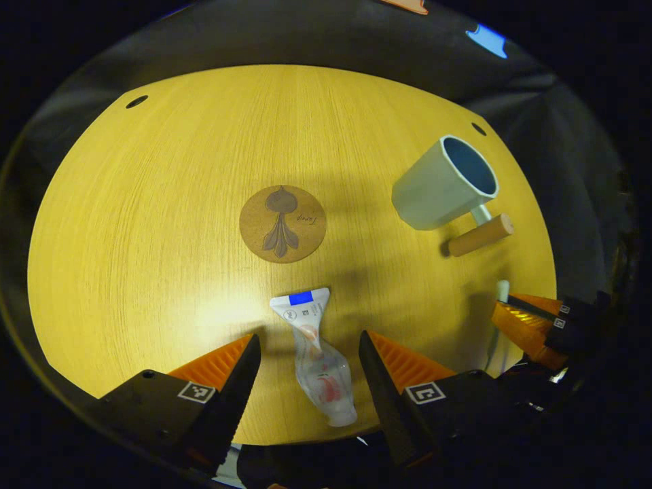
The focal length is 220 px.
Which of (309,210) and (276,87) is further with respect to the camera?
(276,87)

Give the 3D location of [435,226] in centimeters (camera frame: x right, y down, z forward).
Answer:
(12.4, -2.3, 22.4)

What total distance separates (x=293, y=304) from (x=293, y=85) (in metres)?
0.422

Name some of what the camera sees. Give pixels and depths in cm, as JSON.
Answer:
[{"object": "coaster", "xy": [282, 223], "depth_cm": 20.7}, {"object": "toothpaste tube", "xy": [314, 353], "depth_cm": 15.1}]

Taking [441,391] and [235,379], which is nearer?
[441,391]

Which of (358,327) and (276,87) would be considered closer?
(358,327)

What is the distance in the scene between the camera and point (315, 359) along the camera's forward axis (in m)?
0.149

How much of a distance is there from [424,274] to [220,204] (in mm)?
235

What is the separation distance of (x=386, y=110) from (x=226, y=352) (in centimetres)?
46.3

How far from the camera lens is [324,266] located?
0.668 ft

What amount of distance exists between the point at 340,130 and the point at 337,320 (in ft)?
0.912

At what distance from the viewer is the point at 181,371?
3.03 inches

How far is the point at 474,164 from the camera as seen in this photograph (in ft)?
0.534

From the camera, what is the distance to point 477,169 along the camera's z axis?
163mm

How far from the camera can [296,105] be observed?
0.912ft

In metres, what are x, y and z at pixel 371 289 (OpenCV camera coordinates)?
(0.045, 0.050, 0.206)

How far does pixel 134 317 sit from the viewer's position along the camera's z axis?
0.139 metres

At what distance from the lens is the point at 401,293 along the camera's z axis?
212 millimetres
